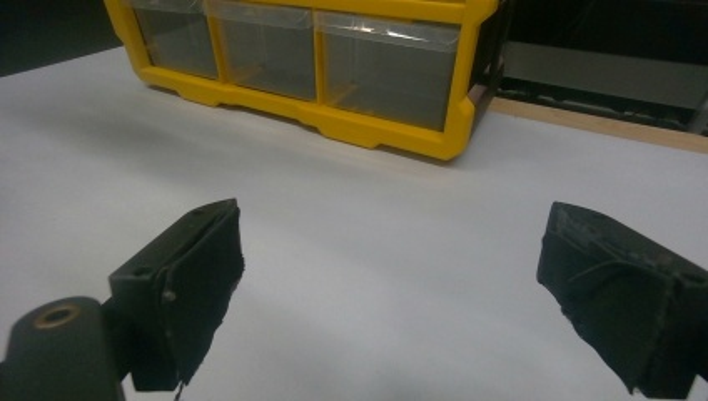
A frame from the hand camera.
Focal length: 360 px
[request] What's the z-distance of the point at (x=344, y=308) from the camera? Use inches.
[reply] Approx. 7.5 inches.
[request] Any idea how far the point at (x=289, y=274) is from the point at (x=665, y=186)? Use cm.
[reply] Approx. 28.9 centimetres.
